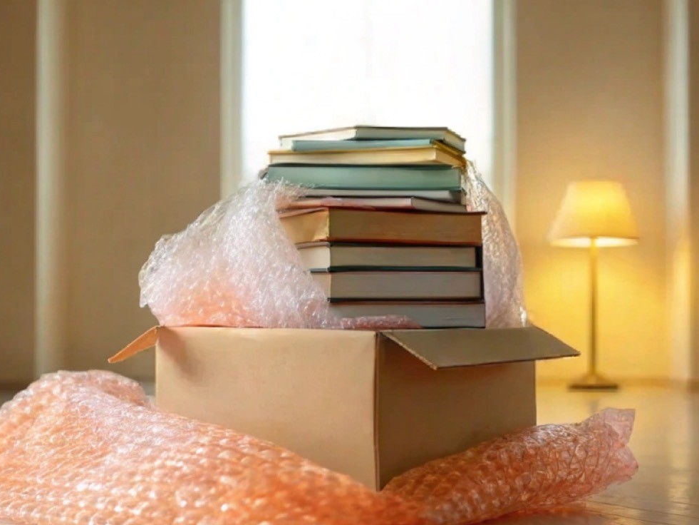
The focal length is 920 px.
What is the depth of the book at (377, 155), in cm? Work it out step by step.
Edge pixels: (267, 152), (462, 154)
Real size ~ 24.7 cm
Size in pixels = sqrt((462 - 267)**2 + (154 - 152)**2) = 195 px
Distance from the camera = focal length * real size / size in pixels = 920 * 24.7 / 195 = 116.5 cm
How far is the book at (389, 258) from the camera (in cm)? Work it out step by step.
Edge pixels: (300, 257), (481, 254)
Real size ~ 21.7 cm
Size in pixels = sqrt((481 - 300)**2 + (257 - 254)**2) = 181 px
Distance from the camera = focal length * real size / size in pixels = 920 * 21.7 / 181 = 110.3 cm
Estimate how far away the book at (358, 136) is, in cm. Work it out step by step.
Edge pixels: (279, 136), (465, 140)
Real size ~ 24.3 cm
Size in pixels = sqrt((465 - 279)**2 + (140 - 136)**2) = 186 px
Distance from the camera = focal length * real size / size in pixels = 920 * 24.3 / 186 = 120.2 cm
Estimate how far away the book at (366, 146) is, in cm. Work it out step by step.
Edge pixels: (290, 146), (457, 148)
Real size ~ 21.4 cm
Size in pixels = sqrt((457 - 290)**2 + (148 - 146)**2) = 167 px
Distance from the camera = focal length * real size / size in pixels = 920 * 21.4 / 167 = 117.9 cm
